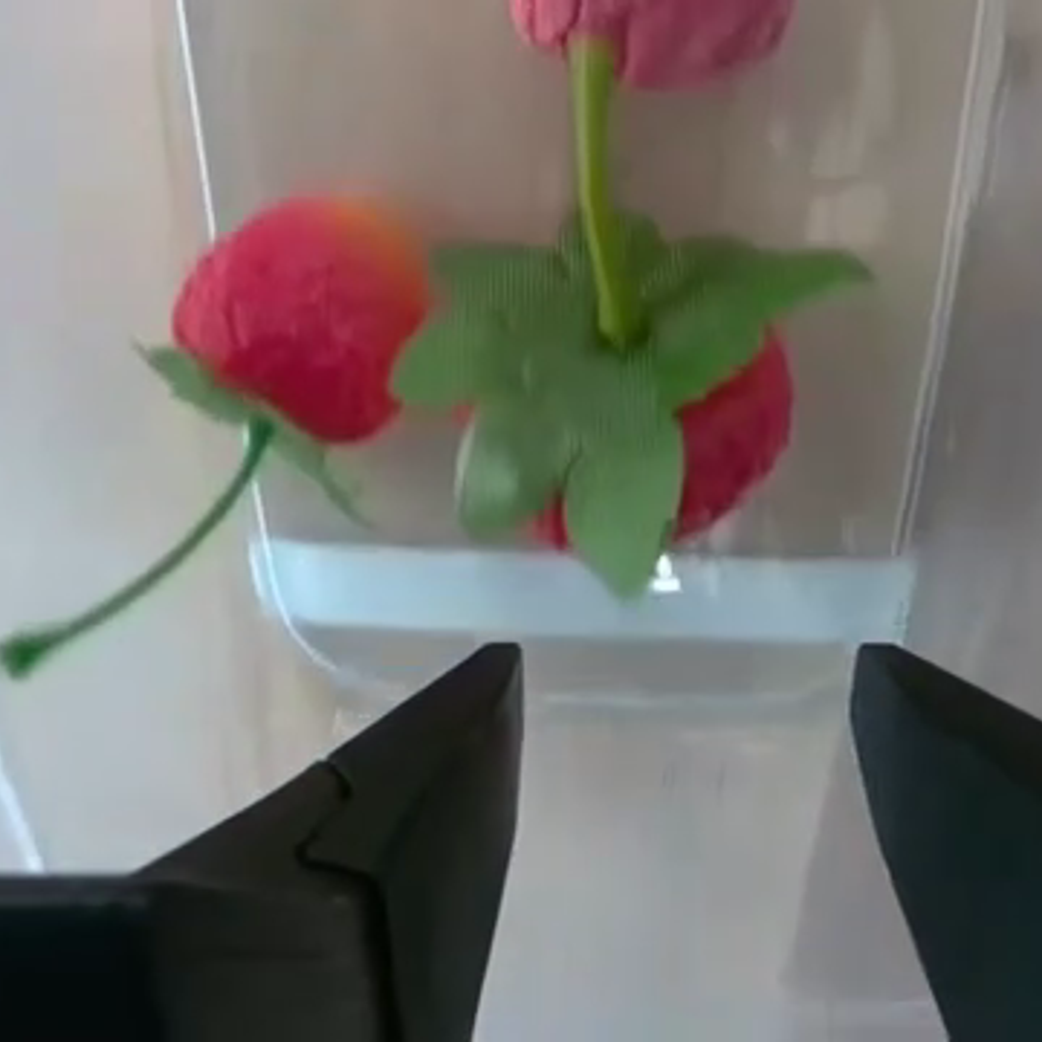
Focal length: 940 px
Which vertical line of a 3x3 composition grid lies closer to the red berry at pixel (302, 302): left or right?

left

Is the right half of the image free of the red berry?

yes

